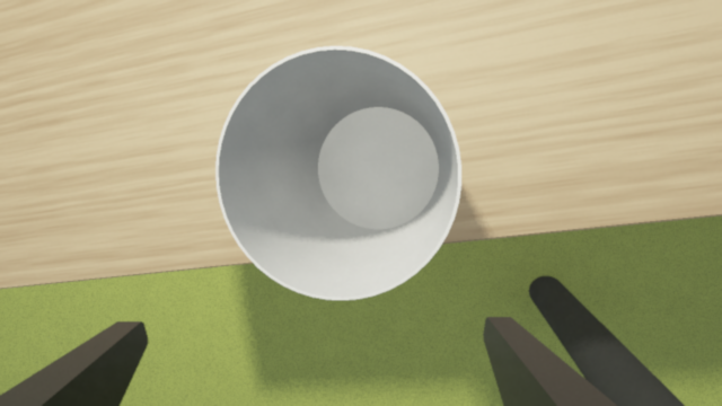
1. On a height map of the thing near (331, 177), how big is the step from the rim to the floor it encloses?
approximately 6.5 in
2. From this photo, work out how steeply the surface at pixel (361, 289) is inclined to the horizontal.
approximately 90 deg
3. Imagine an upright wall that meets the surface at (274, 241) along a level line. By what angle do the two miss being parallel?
approximately 1 deg
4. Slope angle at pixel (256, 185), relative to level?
approximately 89 deg
